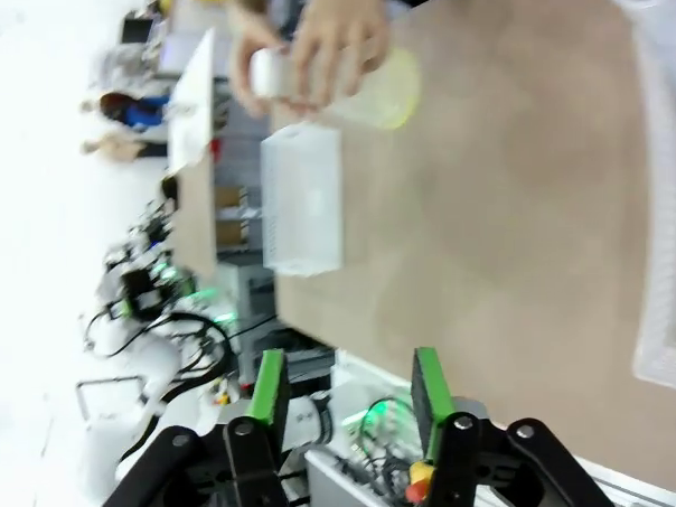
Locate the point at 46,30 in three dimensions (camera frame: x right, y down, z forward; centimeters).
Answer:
(-361.5, -279.9, 354.3)

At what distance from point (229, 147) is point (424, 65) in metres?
3.263

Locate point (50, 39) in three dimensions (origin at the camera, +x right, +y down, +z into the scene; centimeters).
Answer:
(-353.1, -266.4, 359.5)

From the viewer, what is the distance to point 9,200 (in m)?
3.555

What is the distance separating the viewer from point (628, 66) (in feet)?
0.979

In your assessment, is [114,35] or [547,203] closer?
[547,203]

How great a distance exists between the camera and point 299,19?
2.102 m

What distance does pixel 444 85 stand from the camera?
519 millimetres

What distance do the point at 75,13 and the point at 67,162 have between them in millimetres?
1997

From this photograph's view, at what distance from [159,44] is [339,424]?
3.623 m

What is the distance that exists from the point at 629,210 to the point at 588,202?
4.9cm

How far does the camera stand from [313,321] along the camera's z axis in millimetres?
886

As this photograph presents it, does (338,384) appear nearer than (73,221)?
Yes

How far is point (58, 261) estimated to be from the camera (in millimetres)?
3907

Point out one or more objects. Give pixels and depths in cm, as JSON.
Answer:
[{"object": "worktop", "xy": [514, 212], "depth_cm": 44.4}]

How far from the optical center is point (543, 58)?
15.13 inches

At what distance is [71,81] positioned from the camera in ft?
12.529

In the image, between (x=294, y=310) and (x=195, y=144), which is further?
(x=195, y=144)
